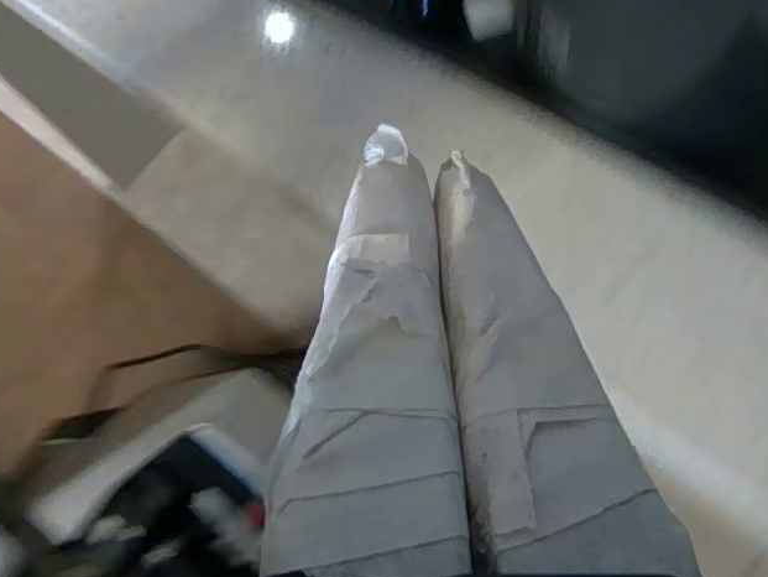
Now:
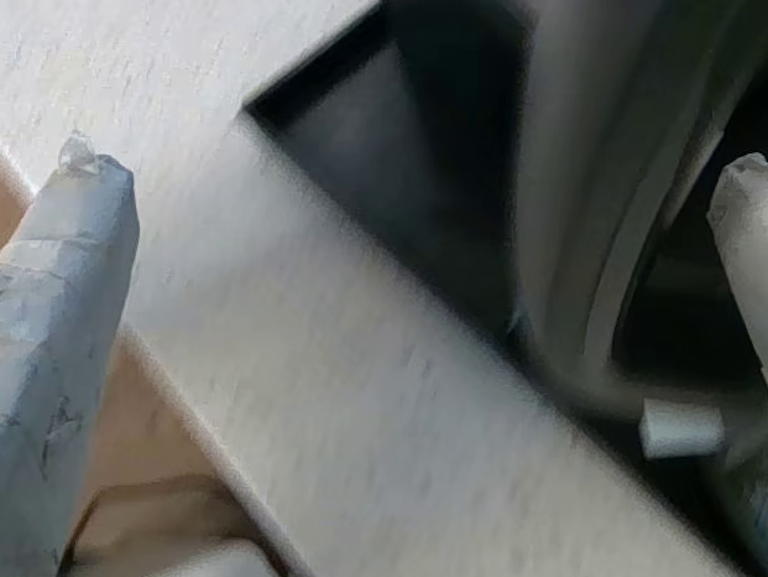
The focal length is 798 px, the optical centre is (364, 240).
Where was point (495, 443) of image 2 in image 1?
[392, 83]
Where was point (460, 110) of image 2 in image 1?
out of view
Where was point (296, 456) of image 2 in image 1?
[265, 122]
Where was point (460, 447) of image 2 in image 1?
[370, 90]
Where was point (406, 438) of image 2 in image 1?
[335, 94]
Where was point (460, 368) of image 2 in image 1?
[363, 46]
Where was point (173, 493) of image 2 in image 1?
[176, 361]
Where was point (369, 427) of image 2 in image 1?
[310, 94]
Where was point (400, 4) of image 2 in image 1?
out of view
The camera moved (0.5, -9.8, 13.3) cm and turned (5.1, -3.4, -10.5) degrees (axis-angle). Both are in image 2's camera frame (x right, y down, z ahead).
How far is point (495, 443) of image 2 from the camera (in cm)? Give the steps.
Match in image 1: (392, 83)
Lens distortion: small
With the camera's turn undone = (392, 83) rotated by (-5.1, 3.4, 10.5) degrees = (460, 167)
Shift in y = 167 − 443 = -276 px
Pixels from centre = 167 − 240 = -73 px
Depth = (focal length × move down − pixels from centre × move ahead) ÷ shift = (798 × (-9.8) − (-73) × 13.3) ÷ (-276) = (-7820.4 − (-970.9)) ÷ (-276) = -6849.5 ÷ (-276) = 24.8 cm
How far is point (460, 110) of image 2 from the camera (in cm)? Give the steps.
Match in image 1: out of view, so can't triangulate
Depth ≈ 29.9 cm
